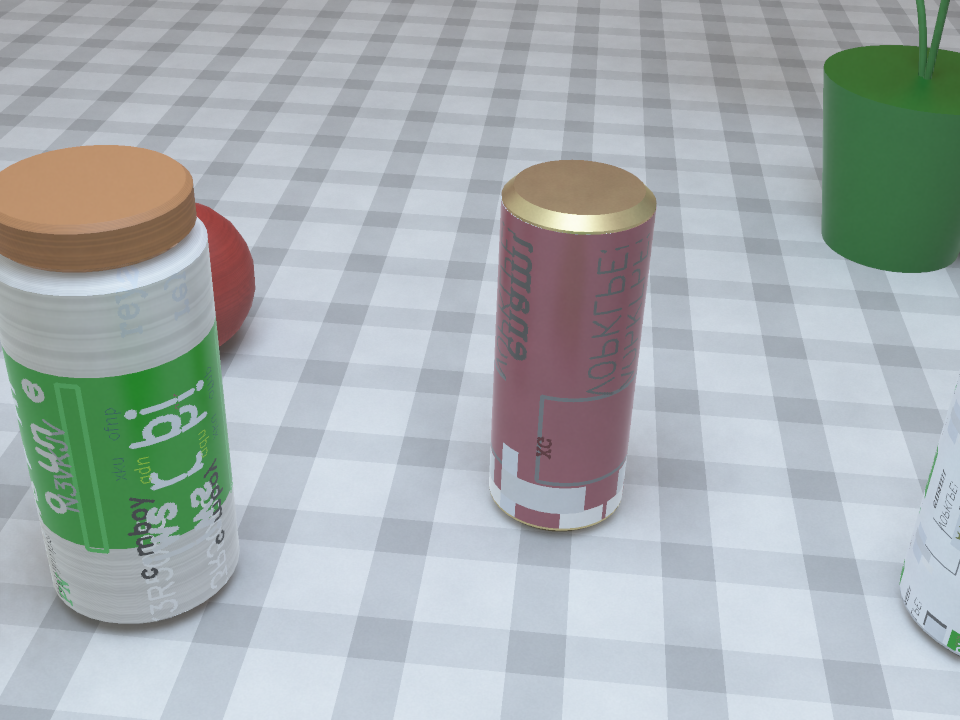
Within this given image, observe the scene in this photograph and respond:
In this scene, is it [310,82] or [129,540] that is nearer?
[129,540]

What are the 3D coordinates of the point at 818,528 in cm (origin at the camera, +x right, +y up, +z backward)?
(13.2, -6.6, -47.1)

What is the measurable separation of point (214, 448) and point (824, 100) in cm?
40.1

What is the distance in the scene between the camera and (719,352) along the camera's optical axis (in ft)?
1.90

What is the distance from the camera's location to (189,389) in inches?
14.78

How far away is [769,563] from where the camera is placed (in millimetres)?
453

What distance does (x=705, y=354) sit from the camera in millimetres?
576

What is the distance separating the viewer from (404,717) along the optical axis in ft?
1.27

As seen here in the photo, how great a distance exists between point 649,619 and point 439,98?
51.5 cm

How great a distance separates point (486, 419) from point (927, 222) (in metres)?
0.27

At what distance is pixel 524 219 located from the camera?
39.8 cm

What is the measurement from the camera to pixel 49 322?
0.35 meters

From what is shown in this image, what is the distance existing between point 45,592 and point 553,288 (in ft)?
0.69

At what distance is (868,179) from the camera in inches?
24.65

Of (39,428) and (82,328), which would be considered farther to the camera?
(39,428)

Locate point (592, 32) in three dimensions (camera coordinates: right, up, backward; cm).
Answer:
(9.2, 26.8, -98.9)

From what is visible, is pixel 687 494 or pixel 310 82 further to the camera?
pixel 310 82
